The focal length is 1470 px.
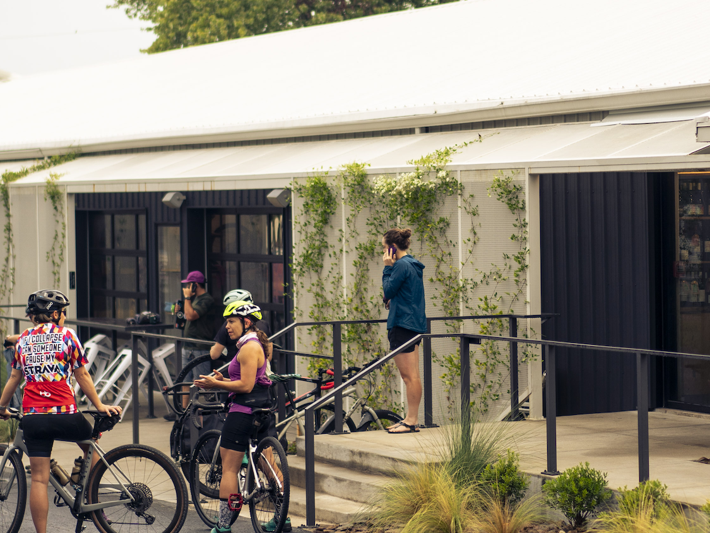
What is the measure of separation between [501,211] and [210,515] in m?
4.11

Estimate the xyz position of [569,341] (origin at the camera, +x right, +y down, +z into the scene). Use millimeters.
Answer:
(2042, 713, 13933)

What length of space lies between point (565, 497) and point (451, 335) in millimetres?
2036

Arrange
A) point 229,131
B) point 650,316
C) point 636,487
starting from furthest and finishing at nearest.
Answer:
point 229,131, point 650,316, point 636,487

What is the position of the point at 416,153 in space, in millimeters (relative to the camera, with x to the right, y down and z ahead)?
(634, -1159, 15037)

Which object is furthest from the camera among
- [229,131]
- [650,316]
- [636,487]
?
[229,131]

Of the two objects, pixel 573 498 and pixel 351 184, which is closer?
pixel 573 498

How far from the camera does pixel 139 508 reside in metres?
10.0

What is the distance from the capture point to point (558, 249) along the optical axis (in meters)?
14.5

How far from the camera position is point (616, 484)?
9842mm

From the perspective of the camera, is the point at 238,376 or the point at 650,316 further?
the point at 650,316

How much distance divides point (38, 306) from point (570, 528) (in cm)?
377

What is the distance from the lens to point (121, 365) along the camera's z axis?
665 inches

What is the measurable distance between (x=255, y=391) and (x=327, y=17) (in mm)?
36392

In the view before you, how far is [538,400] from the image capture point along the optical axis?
13.3 m

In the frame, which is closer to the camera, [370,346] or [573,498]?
[573,498]

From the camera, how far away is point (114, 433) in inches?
619

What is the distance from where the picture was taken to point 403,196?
46.5 feet

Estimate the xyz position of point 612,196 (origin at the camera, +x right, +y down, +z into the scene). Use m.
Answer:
(2.49, -0.67, 14.10)

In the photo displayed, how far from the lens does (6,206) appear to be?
21907 mm

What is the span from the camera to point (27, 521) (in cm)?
1139

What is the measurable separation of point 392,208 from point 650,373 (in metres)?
2.97

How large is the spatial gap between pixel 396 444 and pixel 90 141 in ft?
37.4
